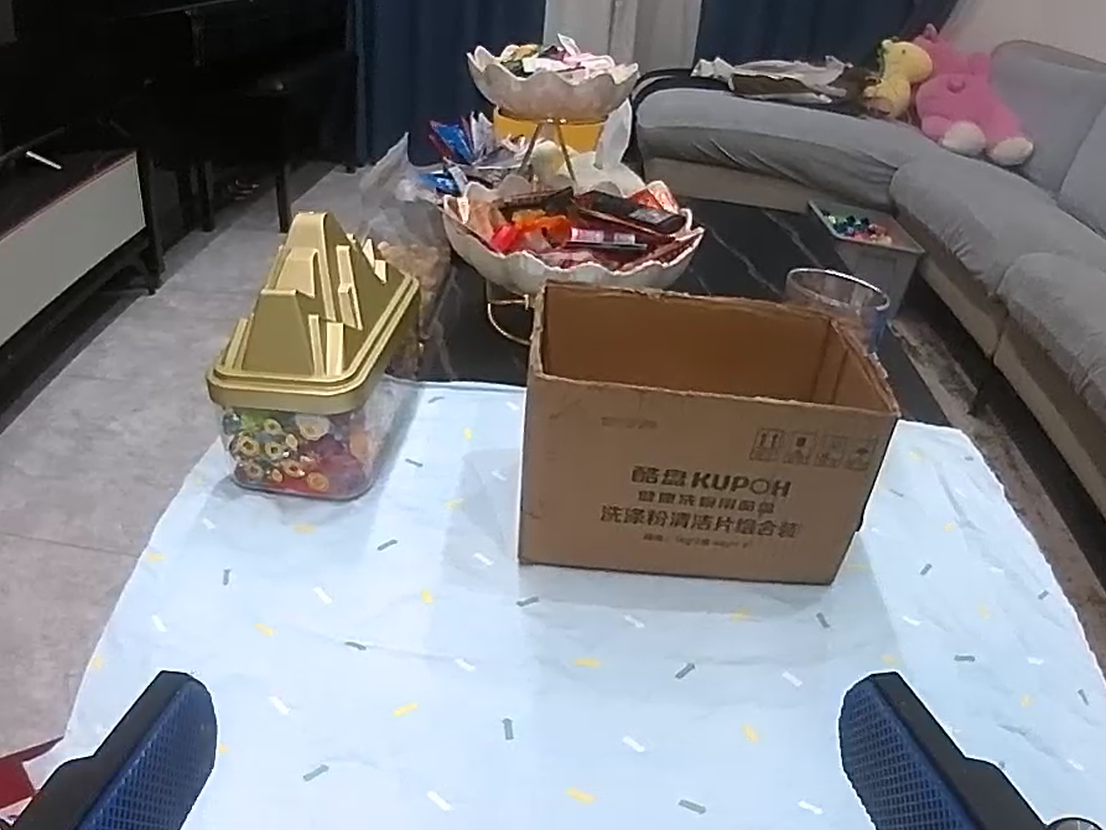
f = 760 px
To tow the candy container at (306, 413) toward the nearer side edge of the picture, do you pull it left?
yes
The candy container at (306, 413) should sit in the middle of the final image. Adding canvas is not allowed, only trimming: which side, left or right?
right
